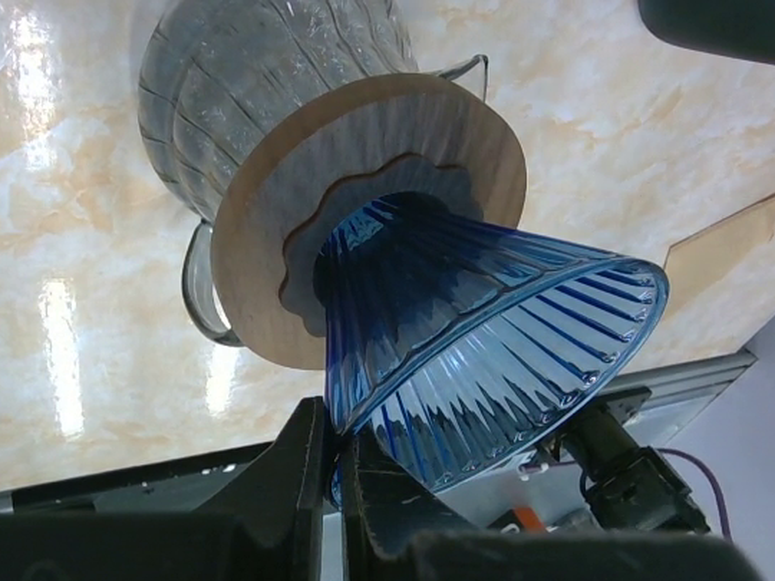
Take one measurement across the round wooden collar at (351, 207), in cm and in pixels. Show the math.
Physical span ≈ 8.6 cm
Edges: (221, 303), (487, 108)
Apparent span = √((487 - 221)² + (303 - 108)²) = 330 px
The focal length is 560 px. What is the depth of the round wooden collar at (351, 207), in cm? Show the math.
Distance = focal length · physical span / apparent span = 560 · 8.6 / 330 = 14.6 cm
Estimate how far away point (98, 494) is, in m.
0.387
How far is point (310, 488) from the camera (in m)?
0.090
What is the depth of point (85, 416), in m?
0.329
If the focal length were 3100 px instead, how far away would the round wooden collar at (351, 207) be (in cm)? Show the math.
Distance = focal length · physical span / apparent span = 3100 · 8.6 / 330 = 80.8 cm
